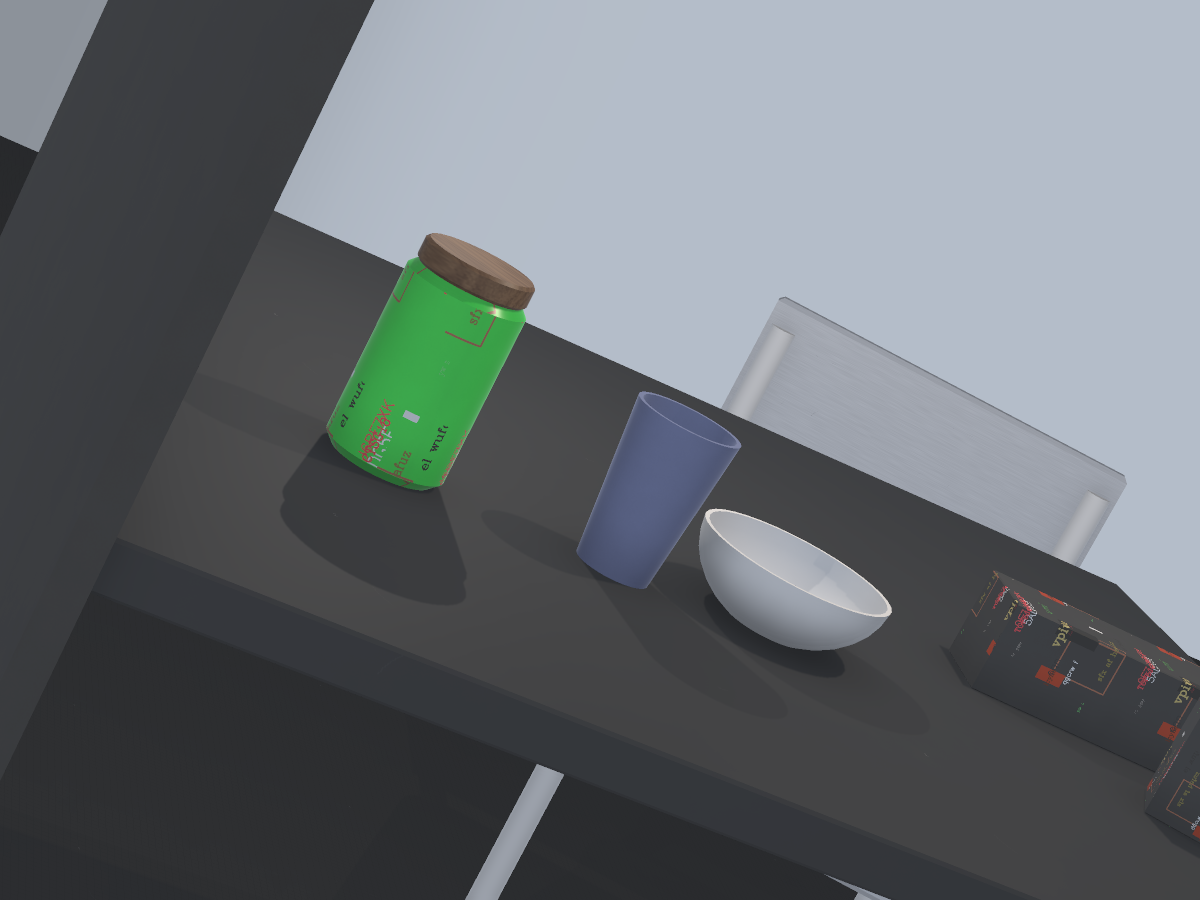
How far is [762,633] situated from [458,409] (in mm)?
240

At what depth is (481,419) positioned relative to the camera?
1786mm

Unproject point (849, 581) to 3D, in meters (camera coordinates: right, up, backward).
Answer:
(0.159, -0.084, -1.684)

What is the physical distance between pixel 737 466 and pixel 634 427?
0.493 meters

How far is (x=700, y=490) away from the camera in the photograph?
5.123ft

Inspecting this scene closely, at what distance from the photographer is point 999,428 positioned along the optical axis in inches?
111.43

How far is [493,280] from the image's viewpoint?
1.505m

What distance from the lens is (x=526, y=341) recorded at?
2.099 m

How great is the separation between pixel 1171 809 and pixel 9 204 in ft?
13.021

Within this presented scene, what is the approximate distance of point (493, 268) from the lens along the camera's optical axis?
1529 millimetres

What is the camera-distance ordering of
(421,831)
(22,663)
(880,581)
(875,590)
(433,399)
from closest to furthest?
(22,663) → (433,399) → (875,590) → (880,581) → (421,831)

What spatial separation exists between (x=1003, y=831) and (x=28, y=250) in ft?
2.639

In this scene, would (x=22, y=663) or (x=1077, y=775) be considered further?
(x=1077, y=775)

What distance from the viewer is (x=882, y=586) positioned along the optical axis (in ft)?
6.241

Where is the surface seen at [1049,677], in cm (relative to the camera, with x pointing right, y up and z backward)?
(29.7, -15.1, -175.2)

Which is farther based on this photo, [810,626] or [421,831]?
[421,831]

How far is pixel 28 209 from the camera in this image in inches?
77.00

